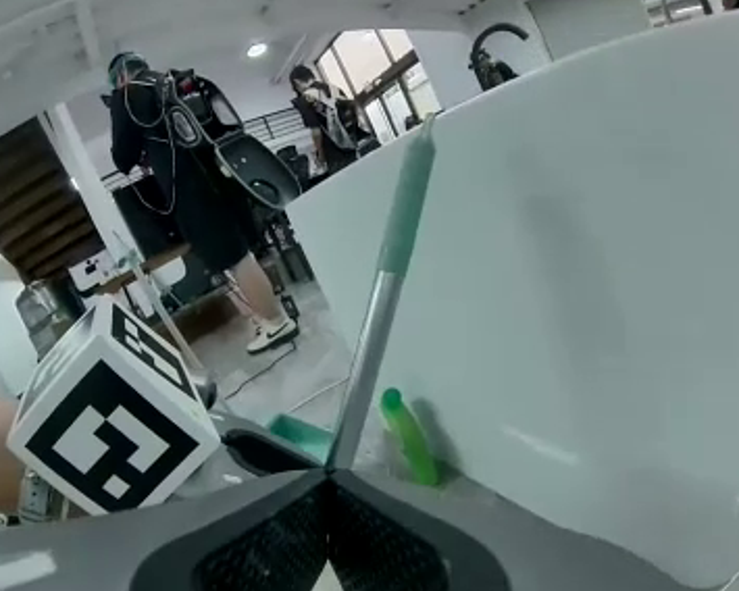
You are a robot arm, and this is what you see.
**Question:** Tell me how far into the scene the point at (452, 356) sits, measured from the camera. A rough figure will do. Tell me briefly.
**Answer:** 404 millimetres from the camera.

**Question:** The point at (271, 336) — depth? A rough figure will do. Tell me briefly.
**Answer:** 1581 millimetres from the camera.

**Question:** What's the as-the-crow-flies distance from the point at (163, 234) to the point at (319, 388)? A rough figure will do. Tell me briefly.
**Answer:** roughly 1385 millimetres

